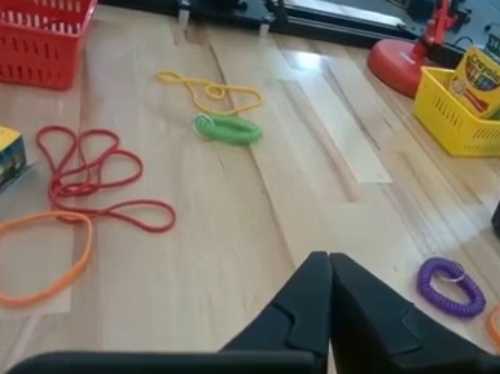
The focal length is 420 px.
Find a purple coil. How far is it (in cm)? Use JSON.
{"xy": [437, 265], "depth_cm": 32.5}
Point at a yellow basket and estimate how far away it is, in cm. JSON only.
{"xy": [469, 136], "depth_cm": 45.3}
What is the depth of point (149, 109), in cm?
37.4
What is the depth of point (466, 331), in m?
0.29
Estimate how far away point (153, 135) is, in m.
0.35
